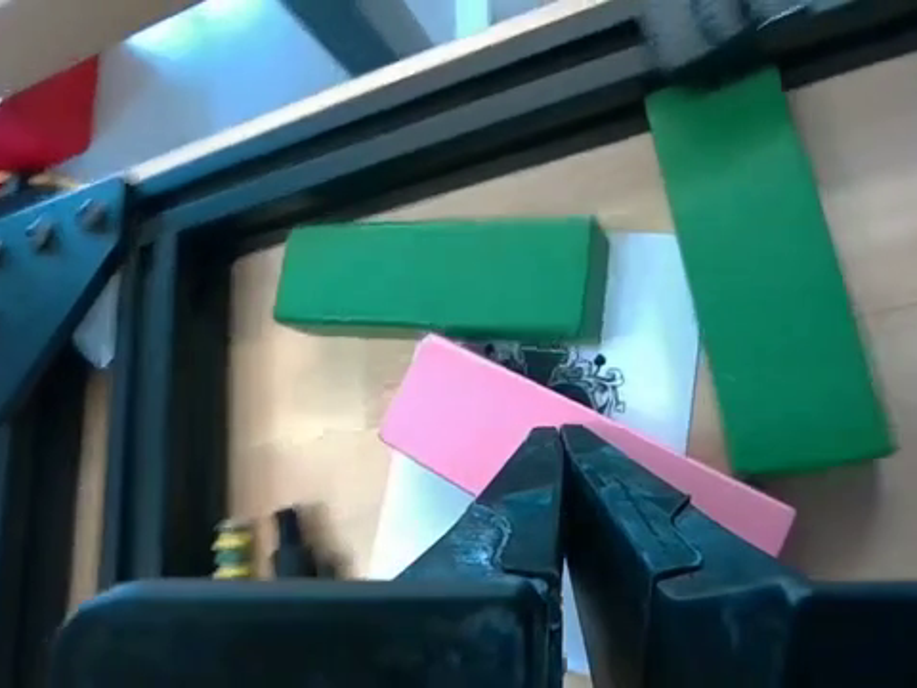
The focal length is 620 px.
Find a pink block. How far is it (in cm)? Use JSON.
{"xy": [465, 411], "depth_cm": 11.1}
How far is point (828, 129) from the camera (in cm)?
11.7
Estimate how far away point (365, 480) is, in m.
0.136
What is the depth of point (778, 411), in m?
0.104
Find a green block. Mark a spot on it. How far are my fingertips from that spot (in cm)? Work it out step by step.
Where the fingertips would meet: at (568, 457), depth ≈ 11.0 cm
Green block: at (805, 421), depth ≈ 10.2 cm
Ahead = object depth - fingertip depth = 10.2 - 11.0 = -0.8 cm
Right of the fingertips ≈ 3.9 cm
Down from the fingertips ≈ -0.7 cm
Total distance = sqrt(ahead^2 + right^2 + down^2) = sqrt((-0.8)^2 + 3.9^2 + (-0.7)^2) = 4.0 cm
